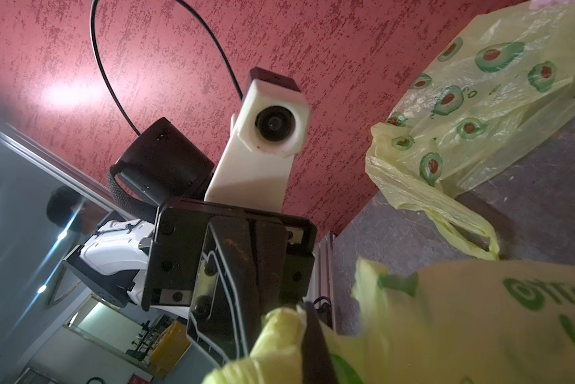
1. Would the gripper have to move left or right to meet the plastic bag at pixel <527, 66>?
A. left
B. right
B.
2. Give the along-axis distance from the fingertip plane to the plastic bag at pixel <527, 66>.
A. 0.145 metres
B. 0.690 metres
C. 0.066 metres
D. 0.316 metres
D.
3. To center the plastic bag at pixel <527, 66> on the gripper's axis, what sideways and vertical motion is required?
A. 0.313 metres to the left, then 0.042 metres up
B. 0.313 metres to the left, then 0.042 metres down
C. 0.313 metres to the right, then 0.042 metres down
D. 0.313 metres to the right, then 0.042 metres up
D.
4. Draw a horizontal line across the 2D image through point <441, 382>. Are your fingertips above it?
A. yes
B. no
A.
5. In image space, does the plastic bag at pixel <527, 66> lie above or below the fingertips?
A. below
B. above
B.
